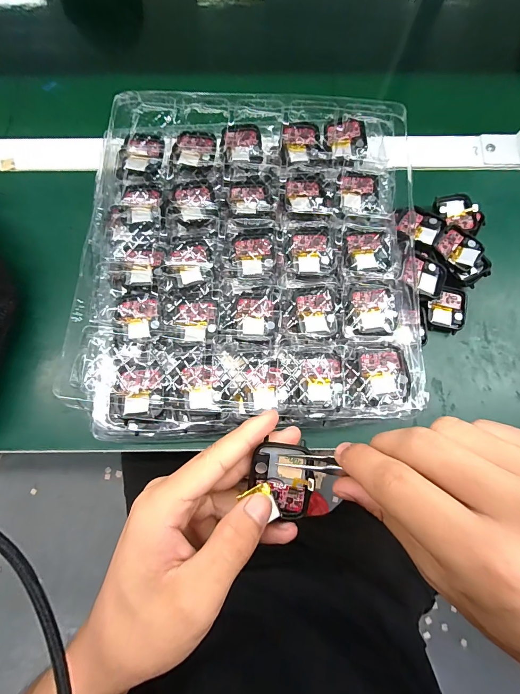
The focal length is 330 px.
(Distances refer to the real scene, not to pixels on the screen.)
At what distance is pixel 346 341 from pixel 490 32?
1.363 meters

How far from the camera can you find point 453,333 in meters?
0.325

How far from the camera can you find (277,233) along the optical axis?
0.919ft

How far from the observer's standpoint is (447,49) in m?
1.067

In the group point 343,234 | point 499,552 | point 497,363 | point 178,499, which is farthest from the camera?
point 497,363

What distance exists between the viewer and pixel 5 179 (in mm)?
364

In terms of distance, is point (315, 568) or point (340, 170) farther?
point (315, 568)

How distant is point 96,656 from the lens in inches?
6.45

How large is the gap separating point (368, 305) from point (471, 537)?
7.45 inches

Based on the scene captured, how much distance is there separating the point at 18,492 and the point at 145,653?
102.1 centimetres

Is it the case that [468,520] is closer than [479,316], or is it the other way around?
[468,520]

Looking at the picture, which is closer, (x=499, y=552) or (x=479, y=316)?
(x=499, y=552)

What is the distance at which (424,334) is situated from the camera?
31.6 cm

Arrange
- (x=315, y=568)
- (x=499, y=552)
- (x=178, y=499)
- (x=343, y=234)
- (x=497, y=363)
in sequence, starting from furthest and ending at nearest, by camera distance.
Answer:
(x=315, y=568)
(x=497, y=363)
(x=343, y=234)
(x=178, y=499)
(x=499, y=552)

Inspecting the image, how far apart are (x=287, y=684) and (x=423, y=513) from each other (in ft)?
0.745

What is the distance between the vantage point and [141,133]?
0.303m

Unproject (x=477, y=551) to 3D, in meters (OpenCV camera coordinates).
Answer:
(0.076, 0.071, 0.114)

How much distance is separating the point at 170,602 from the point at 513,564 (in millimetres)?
144

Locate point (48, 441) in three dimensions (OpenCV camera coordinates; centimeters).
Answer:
(-20.4, 9.1, 31.5)

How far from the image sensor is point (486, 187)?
0.360 meters

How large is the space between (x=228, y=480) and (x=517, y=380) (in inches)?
11.76

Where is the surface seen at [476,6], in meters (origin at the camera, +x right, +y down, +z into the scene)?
(0.641, -1.008, 0.970)

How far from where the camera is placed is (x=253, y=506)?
182 mm
